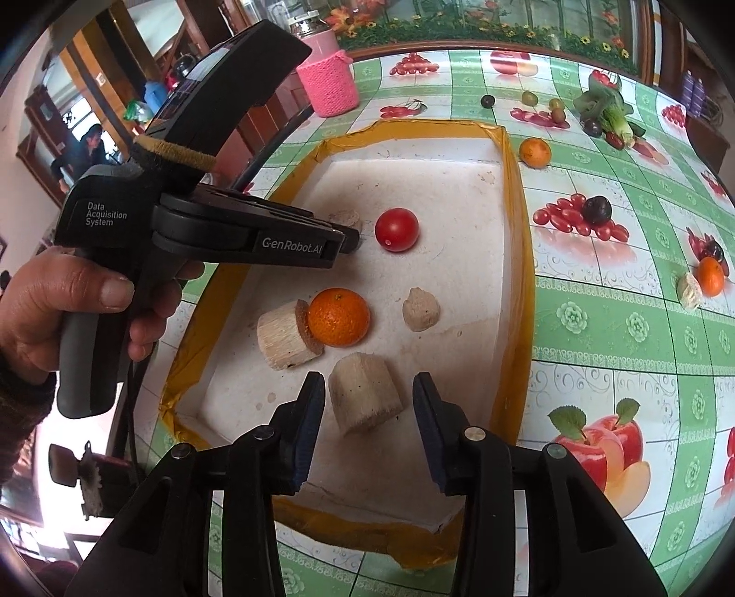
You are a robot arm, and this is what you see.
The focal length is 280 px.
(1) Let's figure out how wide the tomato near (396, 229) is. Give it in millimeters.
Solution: approximately 30 millimeters
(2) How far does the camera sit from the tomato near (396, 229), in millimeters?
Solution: approximately 179 millimeters
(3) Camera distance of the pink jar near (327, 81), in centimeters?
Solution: approximately 31.4 centimeters
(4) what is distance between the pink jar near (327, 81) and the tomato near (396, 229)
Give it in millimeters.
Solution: approximately 318 millimeters
